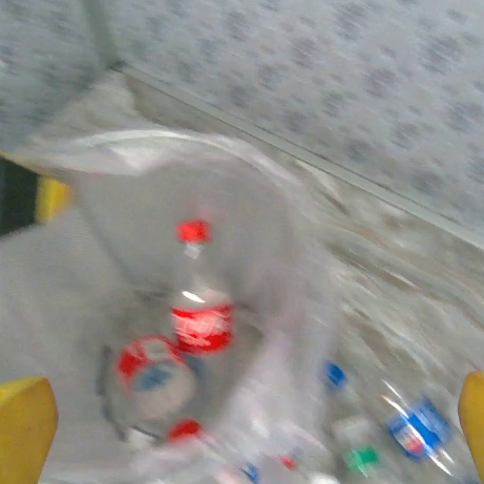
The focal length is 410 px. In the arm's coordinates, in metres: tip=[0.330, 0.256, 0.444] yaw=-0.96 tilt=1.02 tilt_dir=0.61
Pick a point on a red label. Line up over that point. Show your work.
Red label: pixel (203, 331)
Going straight down, the gripper lands at: (259, 458)
Gap right in the image ≈ -0.053 m
Gap up in the image ≈ 0.125 m
Image right, in the arm's axes = (cos(yaw), sin(yaw)) = (cos(-0.96), sin(-0.96)) = (0.574, -0.819)
Image up, in the arm's axes = (-sin(yaw), cos(yaw)) = (0.819, 0.574)
Move = gap right × image right + gap up × image up = -0.053 × (0.574, -0.819) + 0.125 × (0.819, 0.574) = (0.072, 0.115) m
New position = tip + move = (0.330, 0.256) + (0.072, 0.115) = (0.402, 0.371) m
Distance to move = √(0.072² + 0.115²) = 0.136 m
Already lined up (within 0.02 m)? 0.136 ≥ 0.02, so no
